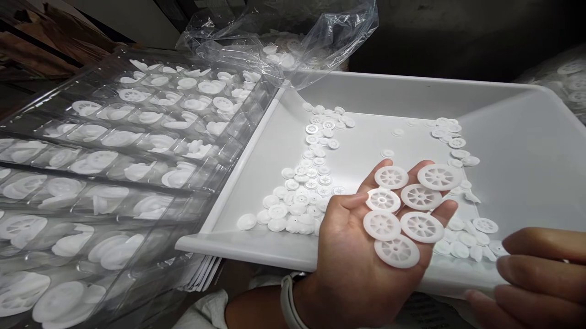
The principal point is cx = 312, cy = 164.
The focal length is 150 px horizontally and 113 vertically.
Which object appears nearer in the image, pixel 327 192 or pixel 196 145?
pixel 196 145

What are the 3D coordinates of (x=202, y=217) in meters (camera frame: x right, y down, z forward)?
(-0.126, 0.081, 0.169)

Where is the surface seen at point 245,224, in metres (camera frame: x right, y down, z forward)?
(-0.088, 0.107, 0.195)

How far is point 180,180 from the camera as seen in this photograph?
0.168m

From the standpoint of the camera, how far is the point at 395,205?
122 millimetres

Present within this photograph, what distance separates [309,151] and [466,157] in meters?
0.312

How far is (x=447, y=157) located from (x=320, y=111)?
302mm

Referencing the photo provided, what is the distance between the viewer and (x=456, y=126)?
0.333 metres

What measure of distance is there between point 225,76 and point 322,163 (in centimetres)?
27.3

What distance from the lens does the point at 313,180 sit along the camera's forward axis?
27.0 cm

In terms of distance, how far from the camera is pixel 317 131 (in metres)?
0.325

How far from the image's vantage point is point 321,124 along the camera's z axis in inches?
13.25

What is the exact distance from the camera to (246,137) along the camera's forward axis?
0.752ft

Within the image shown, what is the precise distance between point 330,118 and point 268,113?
0.151m

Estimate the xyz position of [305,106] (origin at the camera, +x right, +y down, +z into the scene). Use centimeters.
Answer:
(-1.6, -18.2, 34.7)

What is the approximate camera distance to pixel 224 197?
0.183 metres

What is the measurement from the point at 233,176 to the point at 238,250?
11.1 cm

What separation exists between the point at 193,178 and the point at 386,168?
0.207 meters

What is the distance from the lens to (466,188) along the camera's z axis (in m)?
0.269
